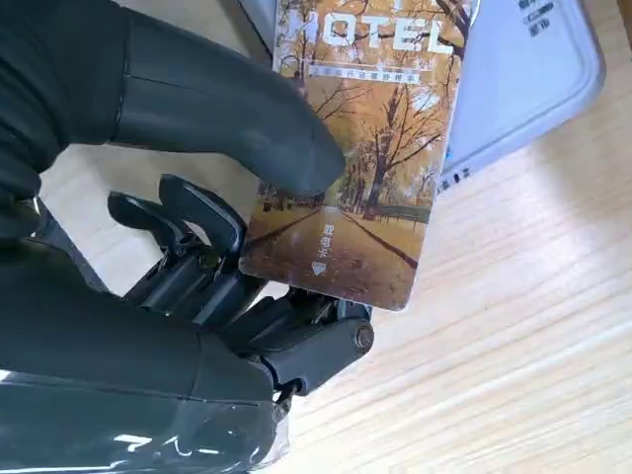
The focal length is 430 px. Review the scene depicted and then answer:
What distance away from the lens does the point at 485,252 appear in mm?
215

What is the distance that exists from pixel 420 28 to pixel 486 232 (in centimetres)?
11.9

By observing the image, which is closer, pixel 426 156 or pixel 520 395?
pixel 426 156

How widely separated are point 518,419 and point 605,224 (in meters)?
0.125

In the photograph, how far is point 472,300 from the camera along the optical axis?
22.5cm

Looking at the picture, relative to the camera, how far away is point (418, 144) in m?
0.124

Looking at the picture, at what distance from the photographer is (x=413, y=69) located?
12.5 cm

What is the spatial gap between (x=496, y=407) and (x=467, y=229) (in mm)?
114

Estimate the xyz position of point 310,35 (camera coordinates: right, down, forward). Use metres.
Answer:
(-0.002, -0.064, 0.135)

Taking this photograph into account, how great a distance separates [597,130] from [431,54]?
120 mm

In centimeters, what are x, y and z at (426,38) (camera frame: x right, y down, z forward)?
(3.2, -5.8, 12.4)

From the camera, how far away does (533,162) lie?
0.199 meters

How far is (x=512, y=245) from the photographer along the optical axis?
0.700ft

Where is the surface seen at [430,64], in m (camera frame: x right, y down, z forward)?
(0.034, -0.051, 0.124)

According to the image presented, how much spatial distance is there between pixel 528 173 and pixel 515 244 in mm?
37

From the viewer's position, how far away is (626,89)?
7.33 inches

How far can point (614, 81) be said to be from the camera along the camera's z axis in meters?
0.186

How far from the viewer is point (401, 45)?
0.126 m

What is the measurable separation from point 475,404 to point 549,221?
4.54 inches
